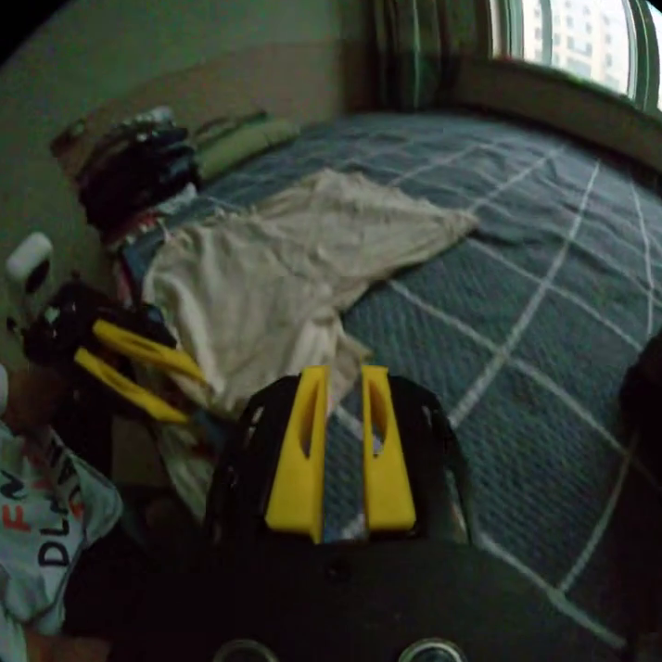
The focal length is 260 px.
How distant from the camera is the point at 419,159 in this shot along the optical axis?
67.2cm

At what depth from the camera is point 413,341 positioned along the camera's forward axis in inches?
11.83

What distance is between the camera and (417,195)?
52.2 cm

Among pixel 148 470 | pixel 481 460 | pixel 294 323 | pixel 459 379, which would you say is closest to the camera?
pixel 481 460

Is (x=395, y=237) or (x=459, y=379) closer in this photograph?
(x=459, y=379)

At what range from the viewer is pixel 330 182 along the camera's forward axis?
607 mm

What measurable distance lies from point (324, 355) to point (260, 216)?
1.373 feet

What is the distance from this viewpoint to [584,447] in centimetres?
17.1

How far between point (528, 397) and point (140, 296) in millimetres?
675

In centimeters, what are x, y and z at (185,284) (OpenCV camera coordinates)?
(-26.9, -9.3, 44.7)

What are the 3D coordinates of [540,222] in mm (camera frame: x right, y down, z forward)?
(426, -247, 417)

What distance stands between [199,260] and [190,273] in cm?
3.8

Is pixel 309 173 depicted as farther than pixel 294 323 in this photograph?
Yes

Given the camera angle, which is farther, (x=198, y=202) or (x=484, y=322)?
(x=198, y=202)

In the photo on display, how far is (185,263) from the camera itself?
49.4 centimetres

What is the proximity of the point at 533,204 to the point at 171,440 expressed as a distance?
0.83 m

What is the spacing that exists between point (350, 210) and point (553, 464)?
1.728 ft

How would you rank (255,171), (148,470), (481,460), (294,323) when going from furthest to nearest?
1. (255,171)
2. (148,470)
3. (294,323)
4. (481,460)

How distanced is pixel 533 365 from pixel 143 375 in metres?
0.56

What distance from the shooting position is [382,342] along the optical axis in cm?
30.7

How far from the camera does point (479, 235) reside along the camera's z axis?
408 millimetres

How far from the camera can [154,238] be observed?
2.209ft

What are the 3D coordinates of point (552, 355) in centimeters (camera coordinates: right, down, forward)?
(26.8, 2.0, 24.5)
